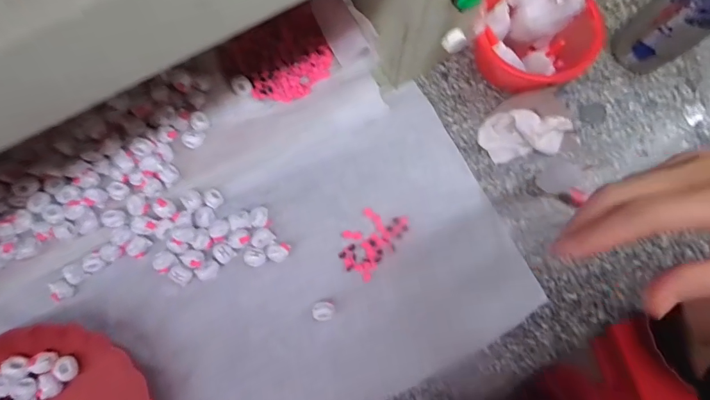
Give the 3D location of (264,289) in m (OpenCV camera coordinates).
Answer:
(-0.107, 0.106, 0.429)

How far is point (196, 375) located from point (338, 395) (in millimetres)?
163

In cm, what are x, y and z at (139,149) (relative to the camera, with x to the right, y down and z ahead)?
(-24.8, -5.9, 41.5)

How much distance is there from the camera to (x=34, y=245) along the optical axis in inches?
16.20

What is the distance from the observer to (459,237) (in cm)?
44.7

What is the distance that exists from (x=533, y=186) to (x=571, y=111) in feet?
0.387

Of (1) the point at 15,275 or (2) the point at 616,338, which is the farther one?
(2) the point at 616,338

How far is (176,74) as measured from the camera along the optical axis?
0.431 metres

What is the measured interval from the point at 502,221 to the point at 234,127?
353 millimetres

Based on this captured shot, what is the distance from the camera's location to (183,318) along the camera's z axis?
421 mm

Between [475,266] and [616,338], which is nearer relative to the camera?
[475,266]

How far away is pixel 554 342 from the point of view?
0.423 m

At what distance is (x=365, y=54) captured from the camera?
1.492ft

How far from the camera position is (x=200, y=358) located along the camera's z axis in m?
0.416

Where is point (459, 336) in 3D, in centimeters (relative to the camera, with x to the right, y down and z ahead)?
(12.2, 16.0, 42.3)

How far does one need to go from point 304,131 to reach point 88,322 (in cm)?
33.7

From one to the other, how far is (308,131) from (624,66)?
0.440 meters

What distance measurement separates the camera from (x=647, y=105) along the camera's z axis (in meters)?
0.485

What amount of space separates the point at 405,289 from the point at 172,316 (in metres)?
0.275

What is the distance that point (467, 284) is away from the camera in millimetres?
437

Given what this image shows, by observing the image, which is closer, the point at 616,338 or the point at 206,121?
the point at 206,121
